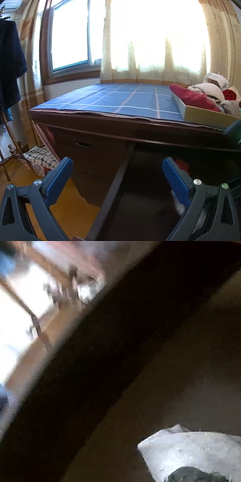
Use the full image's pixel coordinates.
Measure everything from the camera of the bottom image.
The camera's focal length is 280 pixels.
<question>depth of the pale underwear near column 206, row 475</question>
<answer>Approximately 9.4 centimetres.</answer>
<question>Give the depth of the point at column 96, row 375 relative to the camera.</question>
<answer>It's 20.3 centimetres away.</answer>
<question>Can you tell how far the point at column 43, row 450 is from the camera?</question>
<answer>About 20.3 centimetres.</answer>
